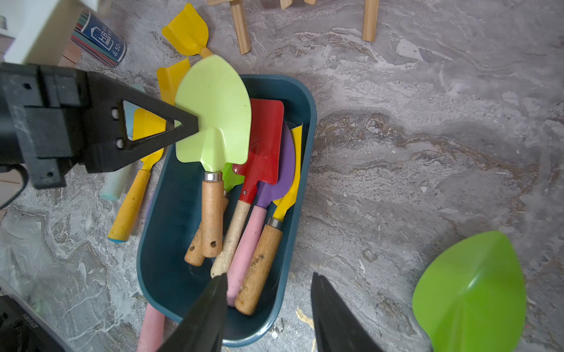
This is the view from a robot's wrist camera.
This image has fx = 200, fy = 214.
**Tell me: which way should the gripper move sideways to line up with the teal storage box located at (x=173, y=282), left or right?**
left

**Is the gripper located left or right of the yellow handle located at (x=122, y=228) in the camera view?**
right

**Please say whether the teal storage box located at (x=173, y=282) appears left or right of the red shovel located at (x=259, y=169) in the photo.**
left

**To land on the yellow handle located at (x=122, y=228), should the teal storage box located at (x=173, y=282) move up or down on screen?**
up

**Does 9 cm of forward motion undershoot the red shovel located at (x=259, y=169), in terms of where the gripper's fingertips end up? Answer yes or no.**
yes

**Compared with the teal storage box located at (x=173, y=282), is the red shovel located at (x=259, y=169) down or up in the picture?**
up

